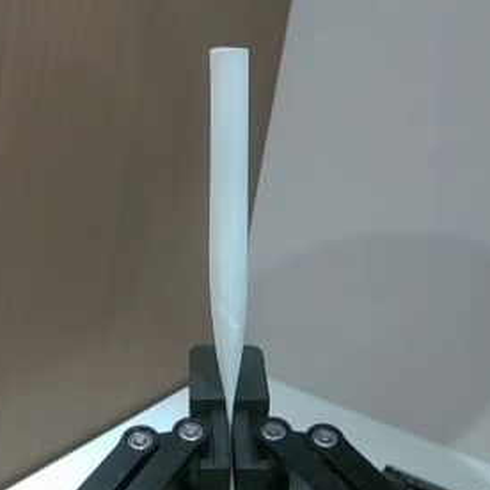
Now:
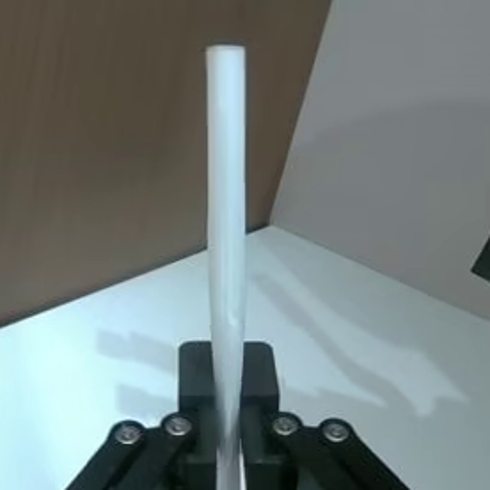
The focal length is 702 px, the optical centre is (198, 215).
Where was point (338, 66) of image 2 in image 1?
[277, 208]
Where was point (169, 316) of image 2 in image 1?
hidden
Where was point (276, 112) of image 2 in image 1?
hidden
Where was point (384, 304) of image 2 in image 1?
hidden
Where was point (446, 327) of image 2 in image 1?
[402, 457]
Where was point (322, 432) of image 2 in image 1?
on the gripper
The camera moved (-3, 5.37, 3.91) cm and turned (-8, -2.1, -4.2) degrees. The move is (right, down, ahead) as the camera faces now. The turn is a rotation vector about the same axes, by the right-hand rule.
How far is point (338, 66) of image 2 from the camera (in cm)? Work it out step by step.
In image 1: (277, 208)
Lens distortion: small
Without the rotation = (277, 208) rotated by (8, 2.1, 4.2) degrees = (308, 116)
Parallax in y = 116 − 66 = 50 px
Pixels from centre = 116 − 215 = -99 px
Depth = (focal length × move down − pixels from centre × move ahead) / parallax = (702 × 5.37 − (-99) × 3.91) / 50 = (3769.74 − (-387.09)) / 50 = 4156.83 / 50 = 83.1 cm
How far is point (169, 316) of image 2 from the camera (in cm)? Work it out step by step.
In image 1: hidden, so can't triangulate
Depth ≈ 61.8 cm
